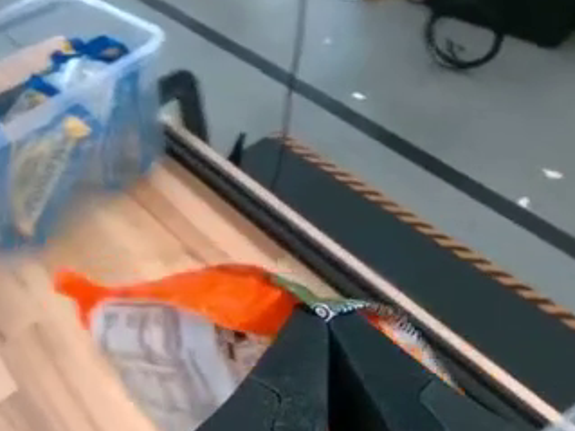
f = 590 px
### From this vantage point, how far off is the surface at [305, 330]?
The distance between the lens and the surface at [305, 330] is 0.092 m.

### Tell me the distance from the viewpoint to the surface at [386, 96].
Measured from the camera, the surface at [386, 96] is 2.163 m away.

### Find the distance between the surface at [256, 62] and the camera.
The picture puts the surface at [256, 62] at a depth of 2.390 m.

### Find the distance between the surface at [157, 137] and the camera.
The camera's distance to the surface at [157, 137] comes out to 0.620 m.

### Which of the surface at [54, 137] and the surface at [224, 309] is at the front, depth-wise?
From the camera's viewpoint, the closer of the surface at [54, 137] and the surface at [224, 309] is the surface at [224, 309].

